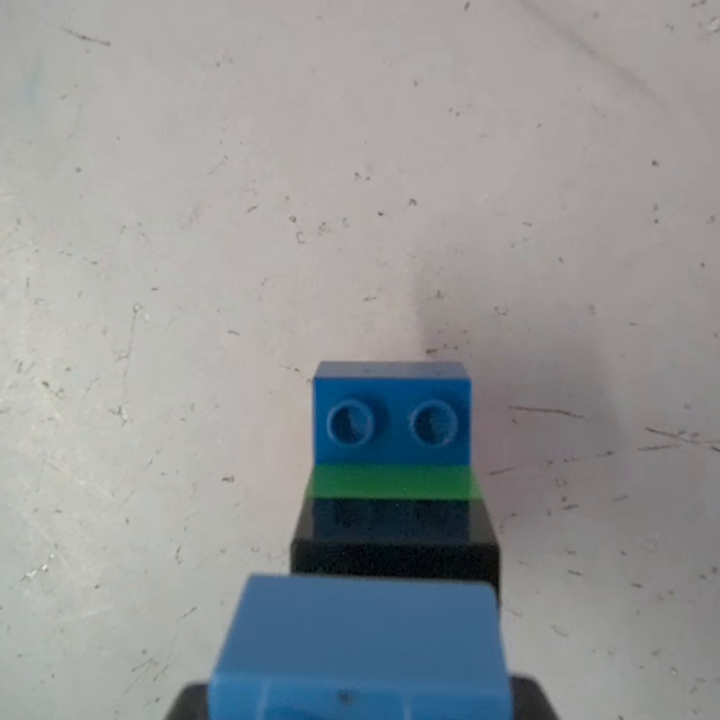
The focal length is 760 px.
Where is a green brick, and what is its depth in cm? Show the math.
Pixel: (336, 480)
Opposite edges: (309, 482), (476, 482)
Apparent size = 476 - 309 = 167 px
True size: about 3.1 cm
Distance = focal length * true size / apparent size = 760 * 3.1 / 167 = 14.1 cm
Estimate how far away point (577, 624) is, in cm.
21.1
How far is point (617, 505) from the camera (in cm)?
20.8
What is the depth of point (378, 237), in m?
0.21
